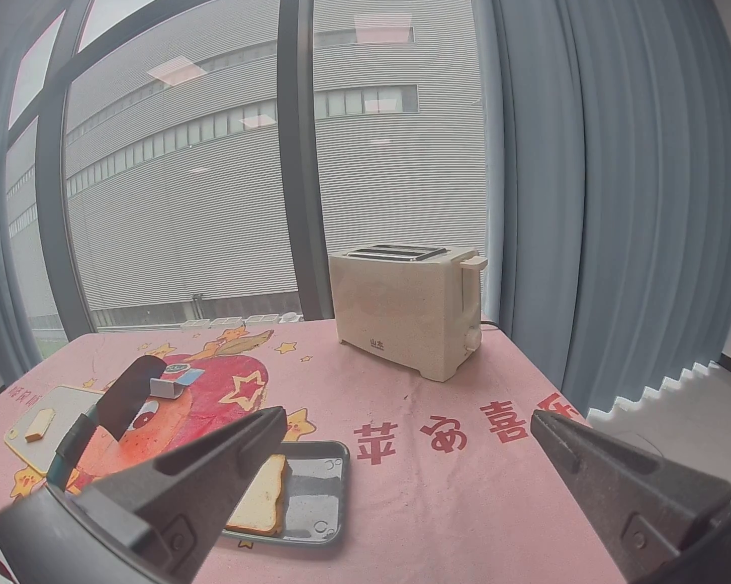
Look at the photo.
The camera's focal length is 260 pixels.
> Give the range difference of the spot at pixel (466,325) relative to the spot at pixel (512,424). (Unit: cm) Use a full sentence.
Along the optical axis, the spot at pixel (466,325) lies beyond the spot at pixel (512,424) by 10.0 centimetres.
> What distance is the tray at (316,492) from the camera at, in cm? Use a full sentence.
The distance between the lens and the tray at (316,492) is 20.5 centimetres.
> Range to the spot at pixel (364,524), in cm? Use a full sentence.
The spot at pixel (364,524) lies at roughly 17.4 centimetres from the camera.
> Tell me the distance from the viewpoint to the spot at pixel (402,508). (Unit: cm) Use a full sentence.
In this image, the depth of the spot at pixel (402,508) is roughly 18.3 centimetres.
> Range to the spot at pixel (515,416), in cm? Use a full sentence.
From the lens, the spot at pixel (515,416) is about 25.1 centimetres away.
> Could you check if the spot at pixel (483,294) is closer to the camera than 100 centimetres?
Yes
